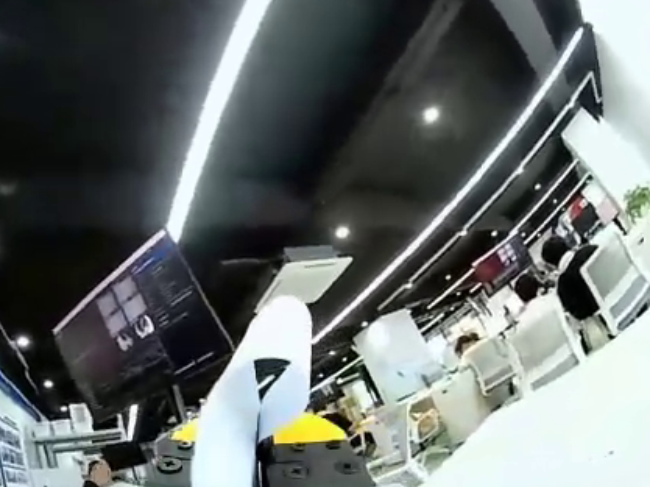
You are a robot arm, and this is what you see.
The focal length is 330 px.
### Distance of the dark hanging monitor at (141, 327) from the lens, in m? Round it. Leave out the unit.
0.7

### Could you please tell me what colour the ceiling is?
The ceiling is black.

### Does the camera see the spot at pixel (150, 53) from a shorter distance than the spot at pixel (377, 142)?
Yes

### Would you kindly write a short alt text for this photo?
A tilted view of a busy open-plan office with people seated at desks under long strip lights.

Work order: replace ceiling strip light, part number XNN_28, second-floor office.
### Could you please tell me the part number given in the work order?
XNN_28

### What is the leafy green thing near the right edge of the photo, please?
A plant

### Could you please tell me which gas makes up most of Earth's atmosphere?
Nitrogen

